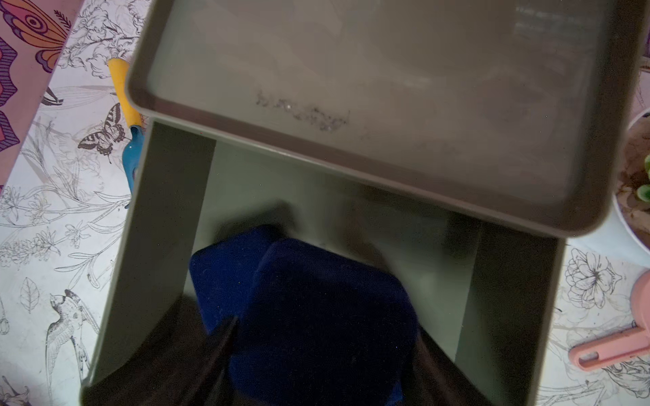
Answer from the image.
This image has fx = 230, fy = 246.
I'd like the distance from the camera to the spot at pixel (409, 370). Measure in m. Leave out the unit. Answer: 0.073
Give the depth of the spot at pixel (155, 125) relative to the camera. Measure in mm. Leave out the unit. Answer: 115
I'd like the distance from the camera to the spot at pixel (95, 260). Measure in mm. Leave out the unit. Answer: 339
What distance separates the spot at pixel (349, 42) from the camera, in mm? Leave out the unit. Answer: 100
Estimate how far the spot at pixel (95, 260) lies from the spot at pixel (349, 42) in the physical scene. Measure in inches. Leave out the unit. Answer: 17.6
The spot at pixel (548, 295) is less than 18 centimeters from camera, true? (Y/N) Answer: Y
